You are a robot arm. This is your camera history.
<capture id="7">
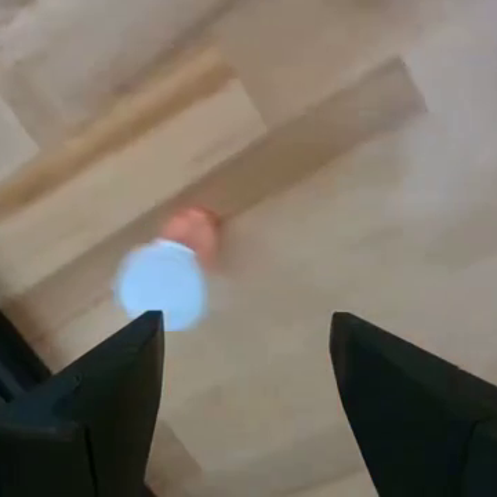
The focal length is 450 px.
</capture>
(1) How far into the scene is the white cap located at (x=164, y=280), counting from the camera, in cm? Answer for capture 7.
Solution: Roughly 13.2 centimetres from the viewpoint.
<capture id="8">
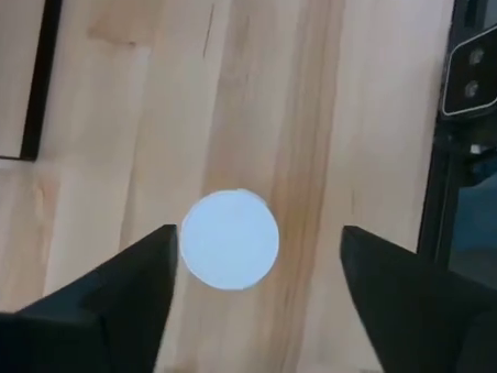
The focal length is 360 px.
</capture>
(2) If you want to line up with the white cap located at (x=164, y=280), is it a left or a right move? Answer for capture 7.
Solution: Confirmed: left.
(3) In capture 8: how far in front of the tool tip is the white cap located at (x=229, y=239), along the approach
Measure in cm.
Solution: Close to 4.6 centimetres.
